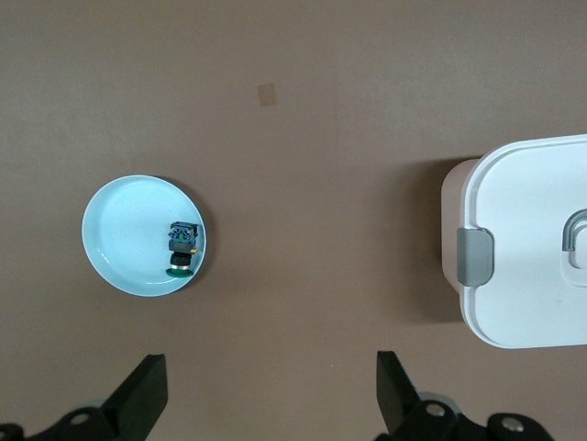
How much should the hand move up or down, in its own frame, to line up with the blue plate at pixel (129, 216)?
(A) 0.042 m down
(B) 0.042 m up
(B) 0.042 m up
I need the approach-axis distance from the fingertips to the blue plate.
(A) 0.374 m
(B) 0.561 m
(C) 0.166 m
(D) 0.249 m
(A) 0.374 m
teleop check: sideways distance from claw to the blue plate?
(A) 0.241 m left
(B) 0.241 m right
(A) 0.241 m left
